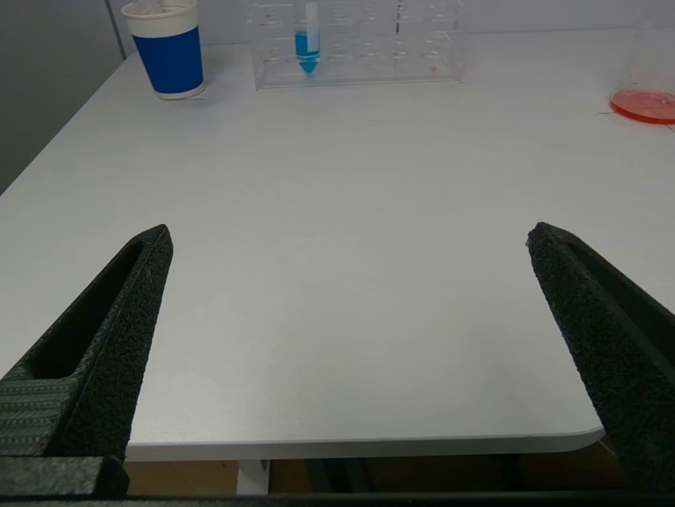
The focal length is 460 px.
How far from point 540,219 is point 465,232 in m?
0.057

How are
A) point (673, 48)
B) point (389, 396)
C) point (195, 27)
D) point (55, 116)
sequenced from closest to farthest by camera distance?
1. point (389, 396)
2. point (673, 48)
3. point (195, 27)
4. point (55, 116)

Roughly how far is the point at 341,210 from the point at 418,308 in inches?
4.25

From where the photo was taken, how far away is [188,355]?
0.828 feet

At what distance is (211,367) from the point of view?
24.6 centimetres

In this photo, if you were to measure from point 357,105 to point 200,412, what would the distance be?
0.355 meters

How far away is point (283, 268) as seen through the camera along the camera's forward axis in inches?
11.86

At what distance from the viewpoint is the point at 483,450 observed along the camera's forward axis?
21.7cm

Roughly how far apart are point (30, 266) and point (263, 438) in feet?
0.722

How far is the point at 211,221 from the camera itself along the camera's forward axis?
1.120 ft

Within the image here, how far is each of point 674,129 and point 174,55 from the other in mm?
497

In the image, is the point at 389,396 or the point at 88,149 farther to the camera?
the point at 88,149

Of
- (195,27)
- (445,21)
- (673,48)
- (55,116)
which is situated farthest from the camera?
(55,116)

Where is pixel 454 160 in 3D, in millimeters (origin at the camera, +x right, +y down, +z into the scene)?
(100, -80, 392)

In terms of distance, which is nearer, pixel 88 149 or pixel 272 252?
pixel 272 252

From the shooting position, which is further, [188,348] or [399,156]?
[399,156]

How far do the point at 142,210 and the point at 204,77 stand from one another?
27.1 centimetres

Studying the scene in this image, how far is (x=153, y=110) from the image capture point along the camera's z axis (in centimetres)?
48.9

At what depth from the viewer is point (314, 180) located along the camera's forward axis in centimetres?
37.7

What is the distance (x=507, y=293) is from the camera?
28.1 cm

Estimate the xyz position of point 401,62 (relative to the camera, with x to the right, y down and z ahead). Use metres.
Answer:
(0.073, -0.219, 0.521)

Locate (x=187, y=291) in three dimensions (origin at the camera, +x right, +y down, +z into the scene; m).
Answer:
(-0.097, 0.024, 0.288)

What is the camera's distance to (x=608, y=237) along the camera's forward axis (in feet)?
1.034
